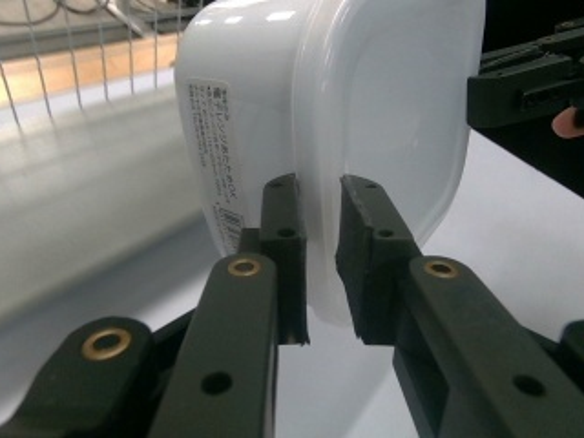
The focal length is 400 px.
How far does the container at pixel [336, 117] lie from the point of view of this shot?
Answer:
11.3 centimetres
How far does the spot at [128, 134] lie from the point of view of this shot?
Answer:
34.6 centimetres
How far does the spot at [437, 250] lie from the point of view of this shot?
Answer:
36.4 centimetres
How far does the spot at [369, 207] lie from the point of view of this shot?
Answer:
9.6 centimetres
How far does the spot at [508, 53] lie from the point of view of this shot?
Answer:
18.0 centimetres
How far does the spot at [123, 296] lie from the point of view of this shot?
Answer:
26.0 centimetres
